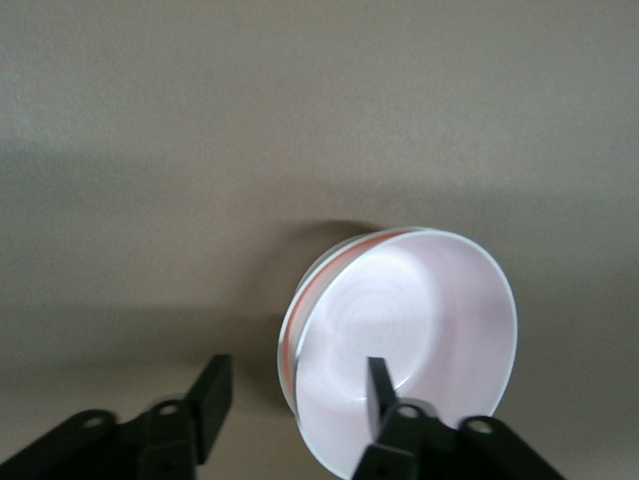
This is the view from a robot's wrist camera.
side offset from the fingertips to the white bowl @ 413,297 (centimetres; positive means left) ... -6.1
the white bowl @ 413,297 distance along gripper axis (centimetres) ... 5.5
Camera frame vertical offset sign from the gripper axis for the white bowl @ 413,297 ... up
